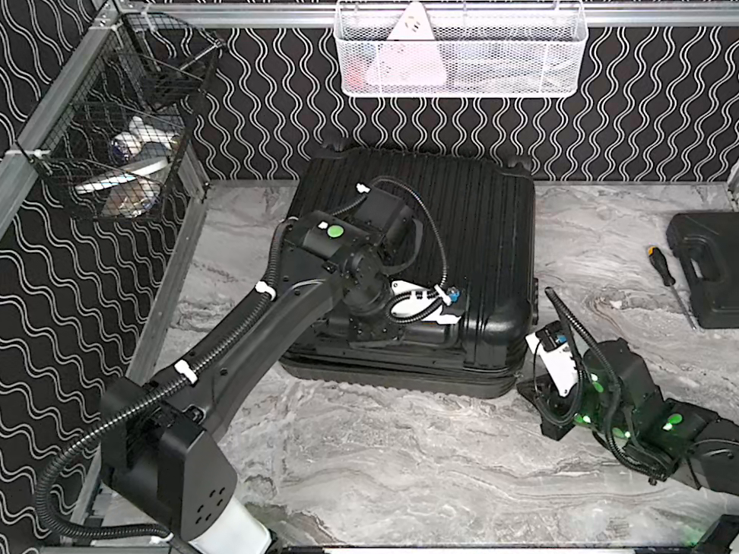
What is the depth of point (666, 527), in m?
0.806
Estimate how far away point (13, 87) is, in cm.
72.4
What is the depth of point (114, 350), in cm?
96.9
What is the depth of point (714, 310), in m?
0.963
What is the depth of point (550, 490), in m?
0.834
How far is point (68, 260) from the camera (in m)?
0.843
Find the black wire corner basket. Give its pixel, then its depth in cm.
(112, 143), 85.5 cm
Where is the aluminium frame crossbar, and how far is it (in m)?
(134, 12), 0.927 m
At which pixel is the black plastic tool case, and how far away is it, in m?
(737, 268), 1.020 m
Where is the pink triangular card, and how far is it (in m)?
(410, 57), 0.885 m
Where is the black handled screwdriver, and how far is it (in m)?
(659, 260), 1.079 m
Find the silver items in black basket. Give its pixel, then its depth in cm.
(139, 155), 87.5 cm
